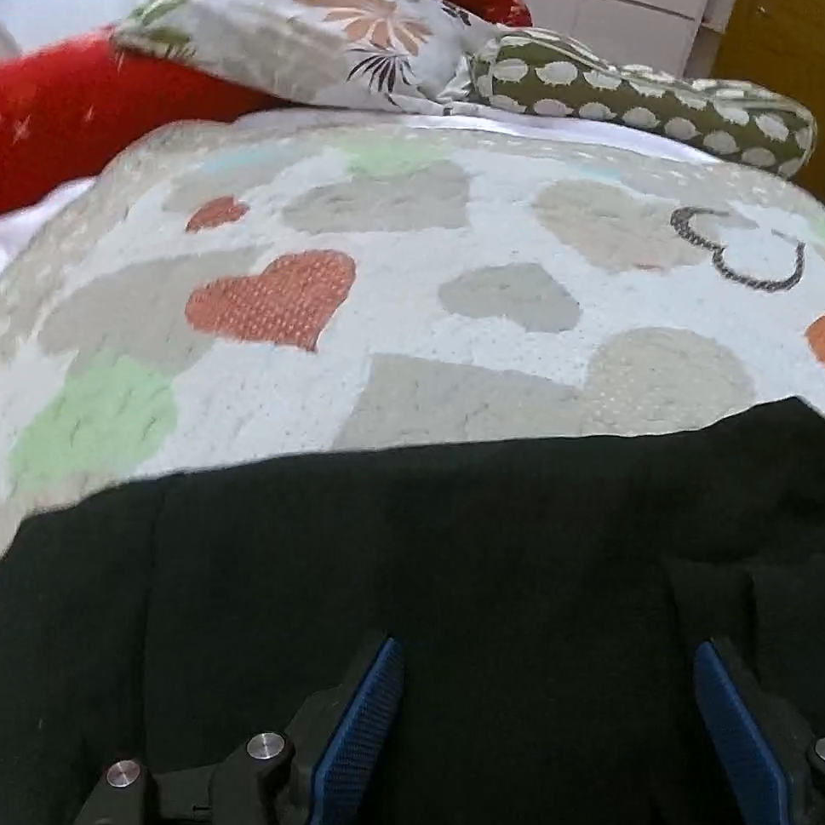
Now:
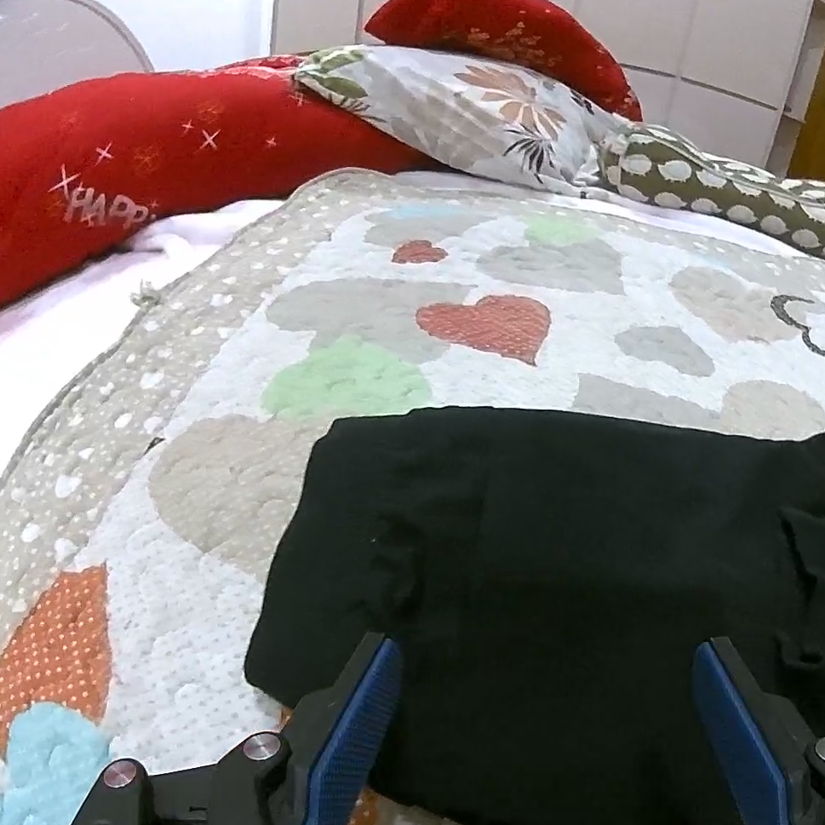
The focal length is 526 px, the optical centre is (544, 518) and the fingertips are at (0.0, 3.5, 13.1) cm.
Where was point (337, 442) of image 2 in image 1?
[5, 563]
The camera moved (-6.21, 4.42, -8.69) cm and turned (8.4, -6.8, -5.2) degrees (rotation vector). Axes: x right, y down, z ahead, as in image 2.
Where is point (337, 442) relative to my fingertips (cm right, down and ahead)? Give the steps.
Same point in image 1: (5, 563)
Lens distortion: too large to triangulate
Depth ≈ 19.2 cm
Right of the camera ≈ -8.1 cm
Down from the camera ≈ -3.0 cm
From the fingertips = (right, down, depth) − fingertips = (-8.1, -3.0, 19.2) − (0.0, 3.5, 13.1) = (-8.1, -6.5, 6.1) cm
Would closing now pinch that exact spot? no
